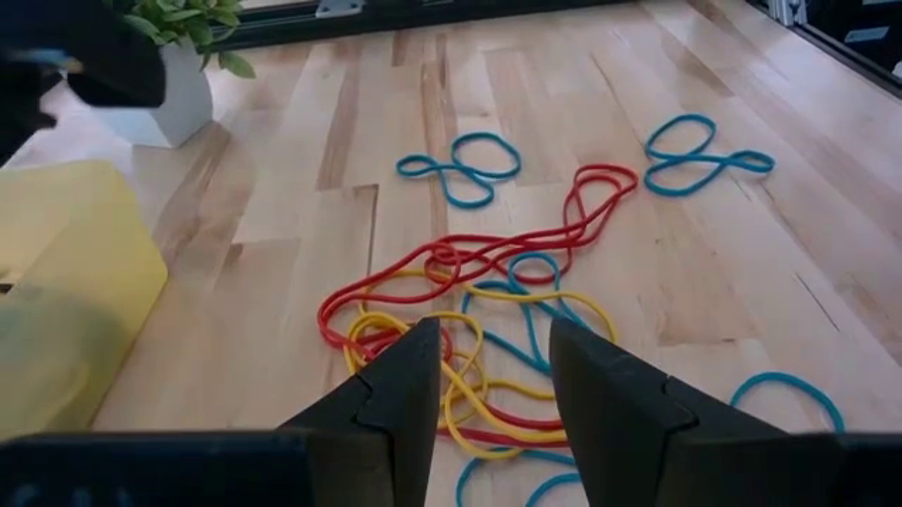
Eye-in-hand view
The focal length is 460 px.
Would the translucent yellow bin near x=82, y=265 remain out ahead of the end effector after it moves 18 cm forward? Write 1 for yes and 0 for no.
0
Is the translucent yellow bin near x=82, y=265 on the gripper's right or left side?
left
